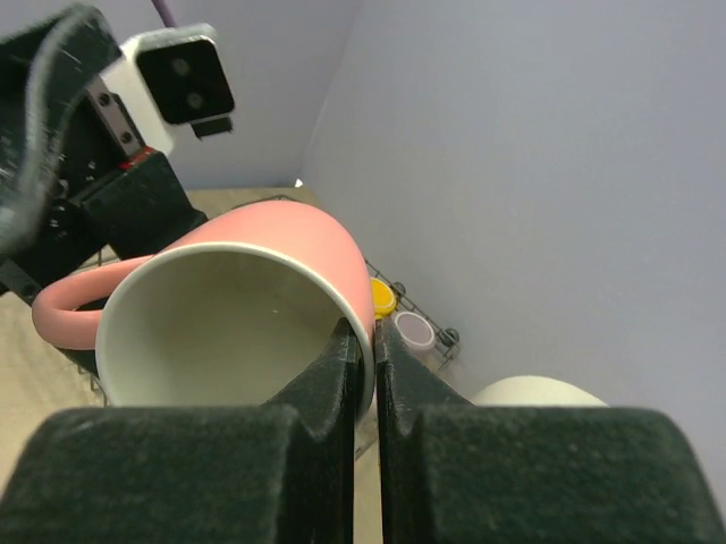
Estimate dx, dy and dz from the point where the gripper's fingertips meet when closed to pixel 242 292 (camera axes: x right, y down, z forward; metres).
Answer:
(-0.051, -0.010, 0.030)

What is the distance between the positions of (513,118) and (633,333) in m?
0.33

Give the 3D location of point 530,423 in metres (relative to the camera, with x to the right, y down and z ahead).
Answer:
(0.012, 0.011, 0.034)

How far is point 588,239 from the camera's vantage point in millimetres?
574

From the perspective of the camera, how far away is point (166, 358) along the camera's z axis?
152 millimetres

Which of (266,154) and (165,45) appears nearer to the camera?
(165,45)

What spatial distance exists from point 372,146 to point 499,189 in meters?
0.30

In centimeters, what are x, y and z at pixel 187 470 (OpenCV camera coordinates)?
(-1.3, 1.4, 3.2)

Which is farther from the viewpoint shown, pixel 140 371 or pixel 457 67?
pixel 457 67

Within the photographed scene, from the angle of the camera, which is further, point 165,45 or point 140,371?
point 165,45

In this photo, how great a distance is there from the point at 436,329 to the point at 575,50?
1.507 ft

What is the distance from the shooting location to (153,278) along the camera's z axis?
13.3 centimetres

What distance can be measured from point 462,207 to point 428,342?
0.732 ft

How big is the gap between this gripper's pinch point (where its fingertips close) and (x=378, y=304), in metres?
0.57

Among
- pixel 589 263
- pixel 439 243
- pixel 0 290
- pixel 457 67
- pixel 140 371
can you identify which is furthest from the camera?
pixel 439 243

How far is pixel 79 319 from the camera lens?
14.0 centimetres

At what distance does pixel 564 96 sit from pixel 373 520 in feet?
1.97

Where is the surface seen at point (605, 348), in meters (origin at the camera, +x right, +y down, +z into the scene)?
(0.306, 0.092, 0.577)

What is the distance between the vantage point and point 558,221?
0.60 m

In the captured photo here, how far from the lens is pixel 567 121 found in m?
0.57

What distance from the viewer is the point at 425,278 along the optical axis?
0.80 m

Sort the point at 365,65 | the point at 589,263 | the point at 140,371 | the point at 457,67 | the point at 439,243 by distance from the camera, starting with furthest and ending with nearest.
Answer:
the point at 365,65
the point at 439,243
the point at 457,67
the point at 589,263
the point at 140,371

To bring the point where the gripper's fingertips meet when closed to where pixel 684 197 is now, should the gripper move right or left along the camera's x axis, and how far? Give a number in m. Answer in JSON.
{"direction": "right", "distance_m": 0.348}

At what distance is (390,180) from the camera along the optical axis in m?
0.83

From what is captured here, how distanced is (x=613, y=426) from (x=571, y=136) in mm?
621

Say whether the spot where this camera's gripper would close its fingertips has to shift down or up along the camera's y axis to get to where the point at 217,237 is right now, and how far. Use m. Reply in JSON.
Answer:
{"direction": "up", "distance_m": 0.027}

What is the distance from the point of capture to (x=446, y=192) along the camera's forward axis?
740 mm
